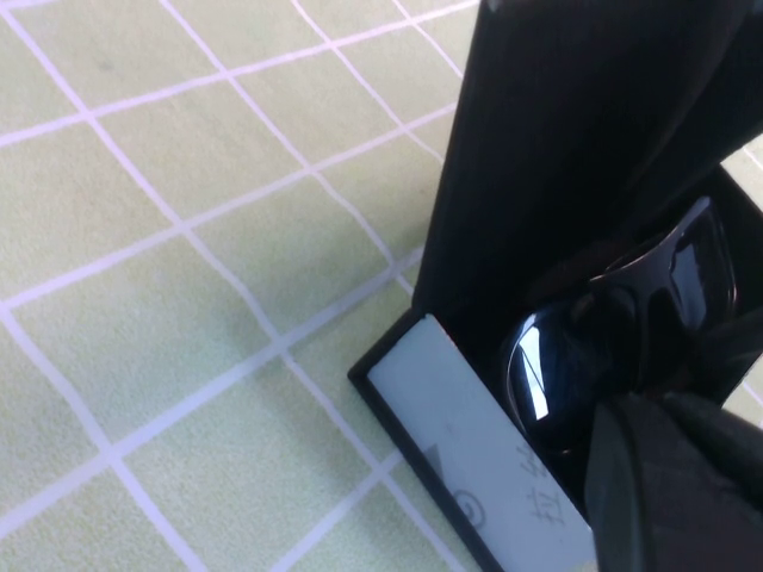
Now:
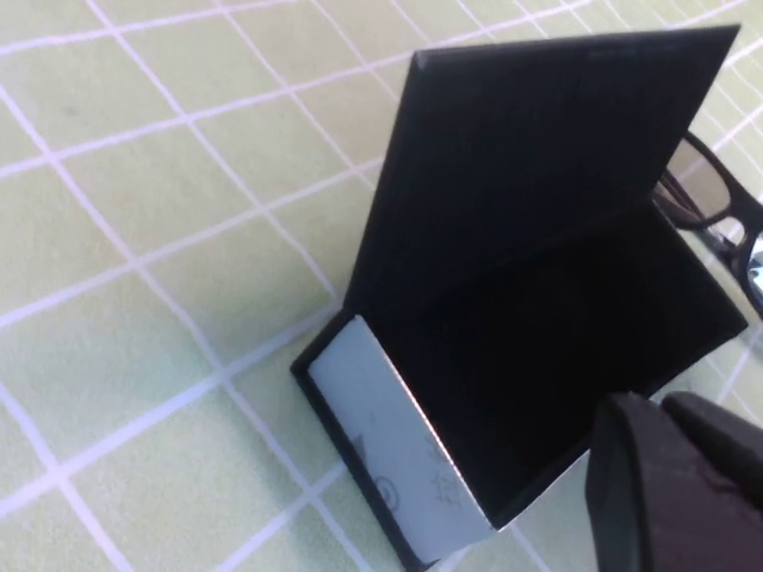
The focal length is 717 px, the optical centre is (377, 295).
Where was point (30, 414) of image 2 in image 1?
[78, 388]
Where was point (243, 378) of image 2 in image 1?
[302, 348]
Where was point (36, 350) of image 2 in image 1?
[81, 320]
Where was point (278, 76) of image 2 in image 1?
[319, 30]
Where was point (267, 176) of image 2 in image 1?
[314, 135]
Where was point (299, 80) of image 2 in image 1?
[342, 34]
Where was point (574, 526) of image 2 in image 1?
hidden
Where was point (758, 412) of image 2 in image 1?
out of view
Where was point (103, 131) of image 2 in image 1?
[140, 88]
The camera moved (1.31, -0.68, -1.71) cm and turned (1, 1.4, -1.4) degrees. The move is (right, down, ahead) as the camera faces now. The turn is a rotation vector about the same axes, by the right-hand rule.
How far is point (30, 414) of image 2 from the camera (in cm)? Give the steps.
Same point in image 1: (78, 388)
Lens distortion: small
With the camera's turn undone = (78, 388) rotated by (-1, -1.4, 1.4) degrees = (54, 394)
Disparity in x = 54 - 30 = 24 px
Pixels from centre = 54 - 377 = -323 px
Depth = (focal length × move right - pixels from centre × move ahead) / disparity = (717 × 1.31 - (-323) × (-1.71)) / 24 = (939.27 - 552.33) / 24 = 386.94 / 24 = 16.1 cm
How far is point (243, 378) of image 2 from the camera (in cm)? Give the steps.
Same point in image 1: (302, 348)
Lens distortion: small
With the camera's turn undone = (302, 348) rotated by (-1, -1.4, 1.4) degrees = (283, 359)
Disparity in x = 283 - 243 = 40 px
Pixels from centre = 283 - 377 = -94 px
Depth = (focal length × move right - pixels from centre × move ahead) / disparity = (717 × 1.31 - (-94) × (-1.71)) / 40 = (939.27 - 160.74) / 40 = 778.53 / 40 = 19.5 cm
